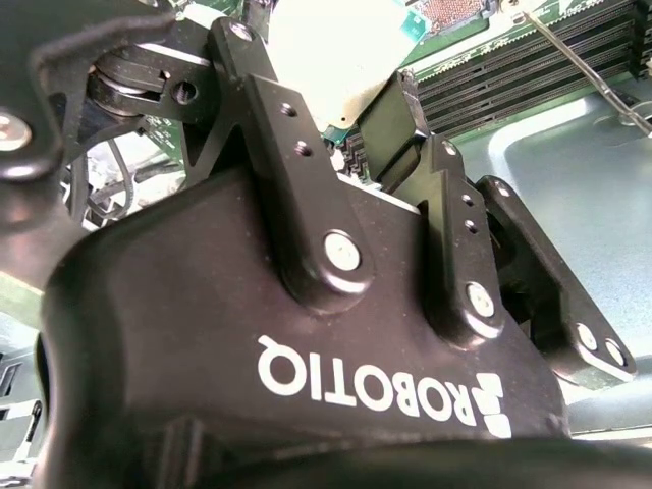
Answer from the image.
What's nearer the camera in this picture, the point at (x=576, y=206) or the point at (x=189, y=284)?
the point at (x=189, y=284)
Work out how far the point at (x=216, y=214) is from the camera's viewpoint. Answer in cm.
~7.4 cm
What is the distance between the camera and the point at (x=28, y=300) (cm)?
~6.3 cm
